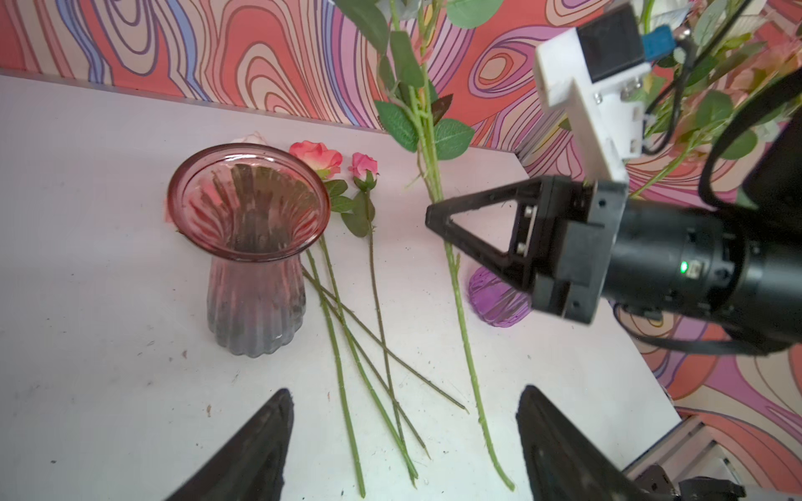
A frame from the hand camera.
How far ahead along the tool axis is the stem at (338, 362) from the TCP (m)? Use a full sentence.
The gripper's remaining advance to be level with the stem at (338, 362) is 0.199m.
Would a 0.2m advance of the TCP along its approach vector fall short of the purple vase at (499, 303)? Return a boolean.
True
Looking at the image, is the stem at (338, 362) situated on the gripper's left or right? Use a full sentence.
Compared with the jaws, the stem at (338, 362) is off to the left.
From the jaws, how far left or right is the purple vase at (499, 303) (m)? Use a full sentence.
The off-center distance of the purple vase at (499, 303) from the gripper centerline is 0.161m to the right.
